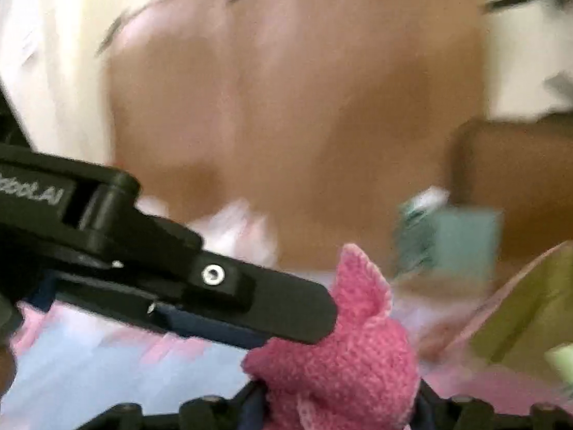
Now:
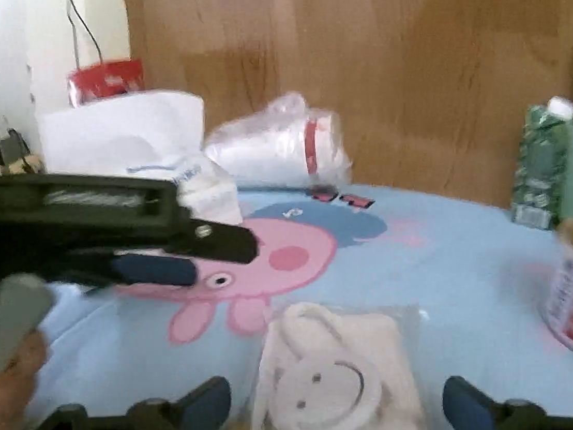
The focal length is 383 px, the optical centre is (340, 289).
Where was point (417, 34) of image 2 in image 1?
[326, 150]
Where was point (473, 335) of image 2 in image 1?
hidden
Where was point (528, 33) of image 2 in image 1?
[407, 140]
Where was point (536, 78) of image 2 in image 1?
[415, 175]
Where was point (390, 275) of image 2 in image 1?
hidden
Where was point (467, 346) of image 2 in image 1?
hidden
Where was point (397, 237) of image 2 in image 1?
hidden
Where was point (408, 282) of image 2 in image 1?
hidden
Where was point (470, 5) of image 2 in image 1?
[364, 123]
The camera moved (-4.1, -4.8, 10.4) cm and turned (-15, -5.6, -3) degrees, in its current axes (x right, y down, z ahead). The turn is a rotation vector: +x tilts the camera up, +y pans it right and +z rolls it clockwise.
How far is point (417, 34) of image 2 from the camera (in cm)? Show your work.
Same point in image 1: (326, 150)
Lens distortion: too large to triangulate
Depth ≈ 33.3 cm
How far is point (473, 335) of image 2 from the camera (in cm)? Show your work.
Same point in image 1: hidden, so can't triangulate
Depth ≈ 19.2 cm
